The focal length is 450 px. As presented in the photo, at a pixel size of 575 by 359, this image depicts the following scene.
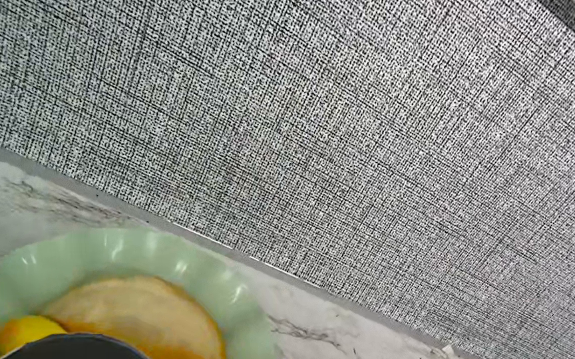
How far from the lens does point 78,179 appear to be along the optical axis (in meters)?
0.638

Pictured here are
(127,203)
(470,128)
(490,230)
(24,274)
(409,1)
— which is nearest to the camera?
(24,274)

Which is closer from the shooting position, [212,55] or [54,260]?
[54,260]

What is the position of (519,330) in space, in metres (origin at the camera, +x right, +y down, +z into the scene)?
(0.377, 0.229, 0.642)

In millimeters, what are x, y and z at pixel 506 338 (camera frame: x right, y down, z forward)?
(359, 245, 653)

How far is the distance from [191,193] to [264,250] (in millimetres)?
118

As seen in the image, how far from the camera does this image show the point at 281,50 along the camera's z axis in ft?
1.728

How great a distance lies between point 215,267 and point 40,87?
27.9 cm

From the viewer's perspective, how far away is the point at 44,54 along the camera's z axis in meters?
0.577

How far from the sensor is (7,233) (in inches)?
20.20

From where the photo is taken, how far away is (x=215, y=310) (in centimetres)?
48.2

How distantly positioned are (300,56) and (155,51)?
0.509ft

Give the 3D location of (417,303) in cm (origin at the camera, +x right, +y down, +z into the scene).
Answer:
(20.3, 18.0, 65.1)

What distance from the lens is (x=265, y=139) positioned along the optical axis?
1.897ft

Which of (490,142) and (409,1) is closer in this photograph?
(409,1)

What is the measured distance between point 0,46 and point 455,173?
20.35 inches

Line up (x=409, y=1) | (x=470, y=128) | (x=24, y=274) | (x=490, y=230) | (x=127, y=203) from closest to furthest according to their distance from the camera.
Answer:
(x=24, y=274) → (x=409, y=1) → (x=470, y=128) → (x=490, y=230) → (x=127, y=203)

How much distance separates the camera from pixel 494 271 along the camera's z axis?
604mm

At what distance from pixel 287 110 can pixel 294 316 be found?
0.779 feet

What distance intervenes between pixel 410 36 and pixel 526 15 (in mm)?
126

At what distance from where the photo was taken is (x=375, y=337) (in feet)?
1.943

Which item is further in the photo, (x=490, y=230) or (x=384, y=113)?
(x=490, y=230)

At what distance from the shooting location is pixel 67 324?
0.398 m
